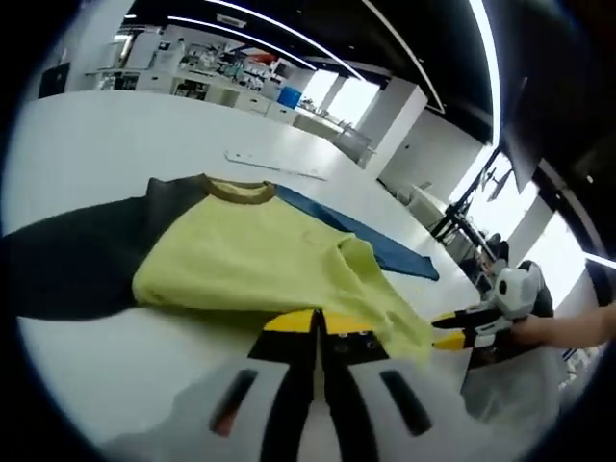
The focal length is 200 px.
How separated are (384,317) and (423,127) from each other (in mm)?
5664

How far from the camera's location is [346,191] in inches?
22.85

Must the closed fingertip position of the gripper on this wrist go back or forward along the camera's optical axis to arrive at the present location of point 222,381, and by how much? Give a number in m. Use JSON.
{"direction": "back", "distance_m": 0.076}

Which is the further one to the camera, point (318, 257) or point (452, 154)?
point (452, 154)

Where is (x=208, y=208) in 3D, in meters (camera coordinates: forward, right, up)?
(0.236, -0.139, 0.022)

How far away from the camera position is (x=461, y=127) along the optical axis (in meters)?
3.647

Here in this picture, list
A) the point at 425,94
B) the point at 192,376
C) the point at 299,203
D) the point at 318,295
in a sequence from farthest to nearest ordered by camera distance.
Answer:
the point at 425,94 > the point at 299,203 > the point at 318,295 > the point at 192,376

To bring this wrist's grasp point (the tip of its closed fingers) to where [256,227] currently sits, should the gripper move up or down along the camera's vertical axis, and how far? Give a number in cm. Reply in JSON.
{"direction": "up", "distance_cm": 4.7}

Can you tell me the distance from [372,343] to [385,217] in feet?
1.799

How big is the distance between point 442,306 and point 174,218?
0.497 metres

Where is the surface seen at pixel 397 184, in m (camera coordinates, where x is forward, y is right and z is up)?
(4.959, 2.161, 1.071)

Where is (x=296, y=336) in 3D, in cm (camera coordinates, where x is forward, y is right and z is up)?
(8.3, -0.9, -5.1)

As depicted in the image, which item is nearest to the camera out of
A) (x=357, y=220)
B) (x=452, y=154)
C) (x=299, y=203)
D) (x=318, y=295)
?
(x=318, y=295)

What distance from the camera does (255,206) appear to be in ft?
0.962

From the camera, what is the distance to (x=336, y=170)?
2.308ft

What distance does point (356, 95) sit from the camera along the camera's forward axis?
16.807 ft

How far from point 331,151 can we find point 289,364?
1.009 m

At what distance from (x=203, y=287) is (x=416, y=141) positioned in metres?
5.647

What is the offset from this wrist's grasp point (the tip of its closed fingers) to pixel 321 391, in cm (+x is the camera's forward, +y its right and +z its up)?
(1.0, 0.8, -9.6)

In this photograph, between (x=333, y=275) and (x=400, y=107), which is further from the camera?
(x=400, y=107)

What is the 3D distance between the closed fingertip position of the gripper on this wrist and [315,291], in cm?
9.5

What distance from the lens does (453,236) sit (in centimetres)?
185.9

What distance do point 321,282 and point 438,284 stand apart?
0.358 metres

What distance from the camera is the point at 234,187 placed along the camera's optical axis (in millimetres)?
297

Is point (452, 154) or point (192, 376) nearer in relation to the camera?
point (192, 376)

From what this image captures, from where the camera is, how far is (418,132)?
14.710 ft

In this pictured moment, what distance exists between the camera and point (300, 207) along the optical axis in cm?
35.7
